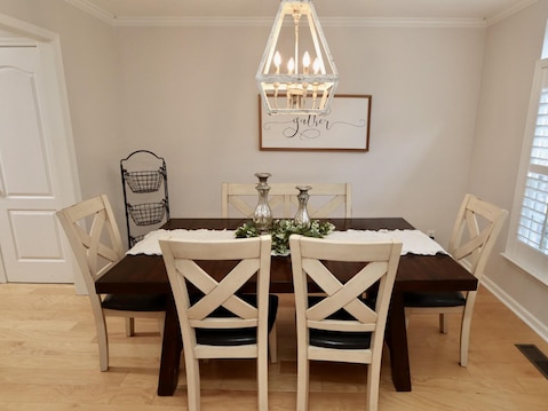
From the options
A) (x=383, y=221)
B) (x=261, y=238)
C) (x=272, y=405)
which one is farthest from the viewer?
(x=383, y=221)

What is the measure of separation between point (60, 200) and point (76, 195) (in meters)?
0.23

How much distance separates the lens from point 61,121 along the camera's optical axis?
261 cm

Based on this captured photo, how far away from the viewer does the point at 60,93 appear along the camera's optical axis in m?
2.55

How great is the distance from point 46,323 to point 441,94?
3.86 meters

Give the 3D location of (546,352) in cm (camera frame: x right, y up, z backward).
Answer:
(177, -95, -205)

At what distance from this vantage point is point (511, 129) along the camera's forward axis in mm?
2575

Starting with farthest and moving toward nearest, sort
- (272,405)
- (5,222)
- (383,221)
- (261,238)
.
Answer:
(5,222) → (383,221) → (272,405) → (261,238)

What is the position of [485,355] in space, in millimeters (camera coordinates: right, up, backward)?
(1367, -965, -2058)

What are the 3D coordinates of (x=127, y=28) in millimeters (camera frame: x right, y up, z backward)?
(-1345, 1641, -3141)

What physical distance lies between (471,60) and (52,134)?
3.66 metres

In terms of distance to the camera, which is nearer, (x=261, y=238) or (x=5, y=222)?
(x=261, y=238)

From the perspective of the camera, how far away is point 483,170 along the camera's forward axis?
9.80ft

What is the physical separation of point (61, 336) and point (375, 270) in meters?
2.28

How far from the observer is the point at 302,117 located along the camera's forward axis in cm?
319

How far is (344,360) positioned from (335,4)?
2577 mm

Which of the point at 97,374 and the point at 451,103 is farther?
the point at 451,103

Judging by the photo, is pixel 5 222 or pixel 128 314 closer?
pixel 128 314

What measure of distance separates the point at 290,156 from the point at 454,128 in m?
1.64

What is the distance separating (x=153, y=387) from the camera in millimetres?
1929

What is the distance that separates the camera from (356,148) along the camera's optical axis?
127 inches

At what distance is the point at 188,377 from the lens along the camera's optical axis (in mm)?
1637

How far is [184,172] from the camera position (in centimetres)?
344
